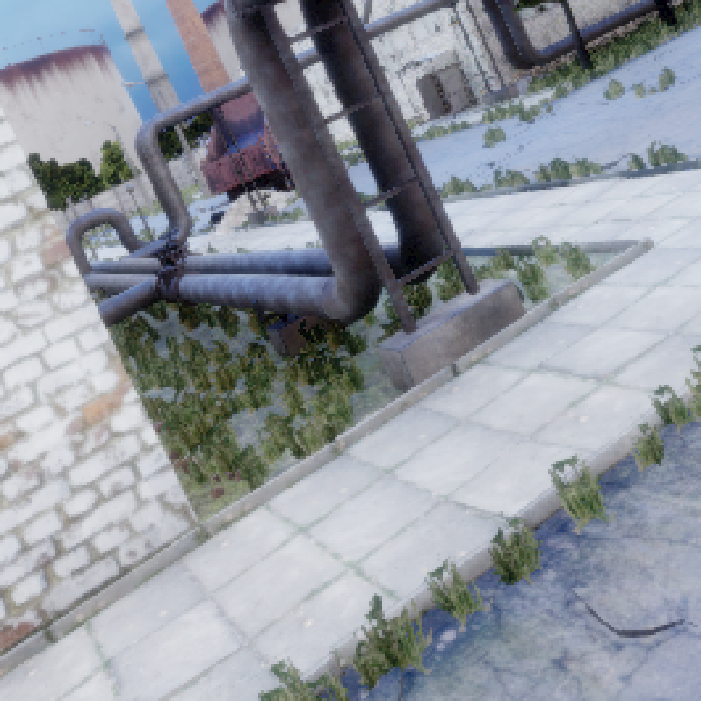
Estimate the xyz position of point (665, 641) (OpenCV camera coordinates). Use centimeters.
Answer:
(173, 154, 539)

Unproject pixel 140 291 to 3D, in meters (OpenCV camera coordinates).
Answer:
(-5.01, -1.51, 19.74)

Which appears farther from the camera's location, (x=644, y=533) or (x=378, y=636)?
(x=644, y=533)

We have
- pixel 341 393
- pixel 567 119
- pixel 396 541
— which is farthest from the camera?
pixel 567 119

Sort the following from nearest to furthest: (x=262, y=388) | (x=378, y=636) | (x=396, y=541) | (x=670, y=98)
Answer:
(x=378, y=636), (x=396, y=541), (x=262, y=388), (x=670, y=98)

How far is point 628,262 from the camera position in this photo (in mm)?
11172

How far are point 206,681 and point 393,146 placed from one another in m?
6.23

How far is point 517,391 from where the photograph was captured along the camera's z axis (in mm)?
9116

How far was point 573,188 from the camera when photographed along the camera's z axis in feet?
53.0

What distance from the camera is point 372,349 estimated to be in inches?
486

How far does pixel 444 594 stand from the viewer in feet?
20.5

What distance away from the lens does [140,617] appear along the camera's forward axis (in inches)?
319

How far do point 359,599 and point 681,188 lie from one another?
30.0ft

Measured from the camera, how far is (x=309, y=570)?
7640 mm

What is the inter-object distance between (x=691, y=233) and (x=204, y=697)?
26.8 feet

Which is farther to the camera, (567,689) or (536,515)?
(536,515)

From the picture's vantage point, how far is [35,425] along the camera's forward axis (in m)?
8.53

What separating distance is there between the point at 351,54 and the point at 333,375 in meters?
3.97

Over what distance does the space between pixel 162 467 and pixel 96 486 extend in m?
0.70

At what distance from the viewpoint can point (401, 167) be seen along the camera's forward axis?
10.3 m

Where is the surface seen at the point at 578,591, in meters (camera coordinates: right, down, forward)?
(1.38, 1.41, 5.88)

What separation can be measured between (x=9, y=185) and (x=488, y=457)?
533 cm

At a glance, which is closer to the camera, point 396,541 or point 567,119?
point 396,541
